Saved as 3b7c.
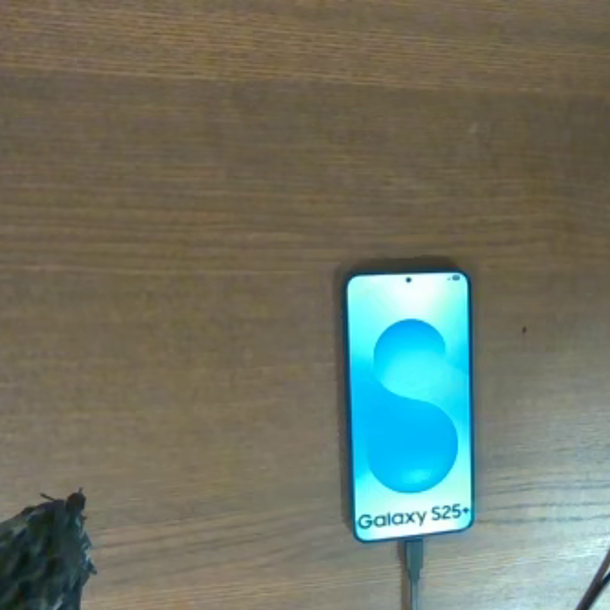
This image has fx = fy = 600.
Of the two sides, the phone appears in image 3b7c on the right.
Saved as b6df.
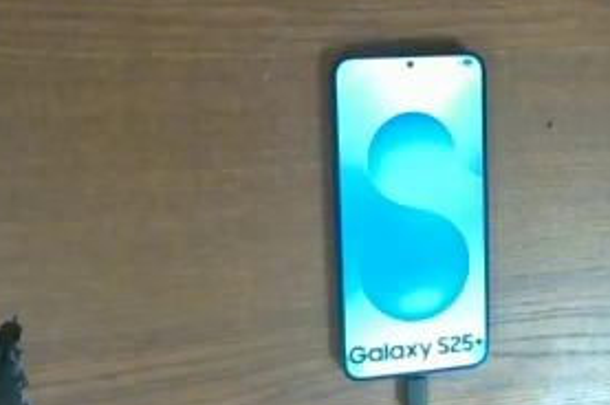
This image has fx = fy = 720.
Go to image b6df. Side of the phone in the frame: right.
